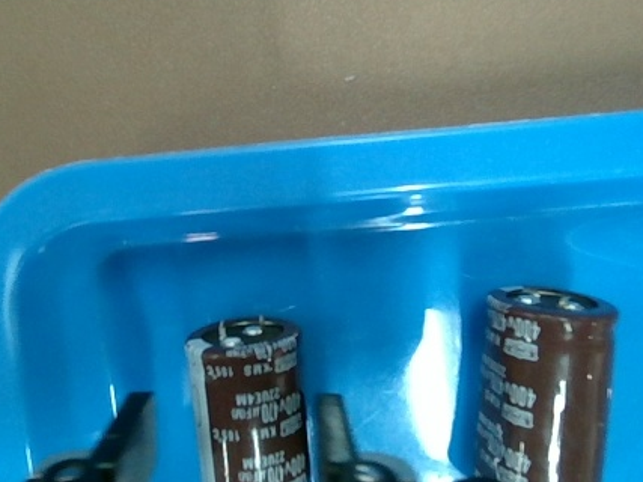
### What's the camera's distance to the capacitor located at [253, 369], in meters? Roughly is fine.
0.14 m

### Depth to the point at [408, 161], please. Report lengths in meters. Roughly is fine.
0.13 m

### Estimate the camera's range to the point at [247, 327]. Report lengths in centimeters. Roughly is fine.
15 cm

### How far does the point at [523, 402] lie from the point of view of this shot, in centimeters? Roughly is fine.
14 cm

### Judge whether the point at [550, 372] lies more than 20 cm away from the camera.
nope

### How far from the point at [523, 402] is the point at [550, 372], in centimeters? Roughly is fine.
1 cm

